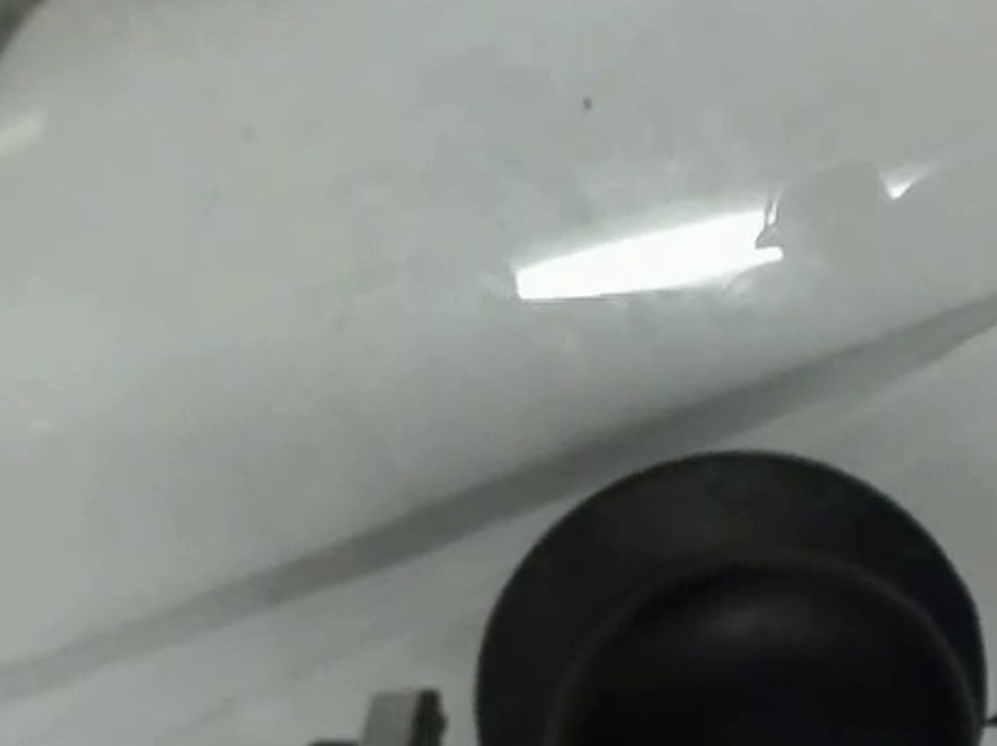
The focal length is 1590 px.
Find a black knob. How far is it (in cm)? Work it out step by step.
Pixel: (734, 669)
Edges: (479, 683), (981, 729)
Size in pixels = √((981 − 479)² + (729 − 683)²) = 504 px
True size ≈ 5.9 cm
Depth = focal length × true size / size in pixels = 1590 × 5.9 / 504 = 18.6 cm
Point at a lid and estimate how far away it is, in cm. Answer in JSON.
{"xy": [494, 150], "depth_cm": 20.8}
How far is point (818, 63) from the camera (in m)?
0.207
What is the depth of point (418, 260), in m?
0.211
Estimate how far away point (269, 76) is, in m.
0.206
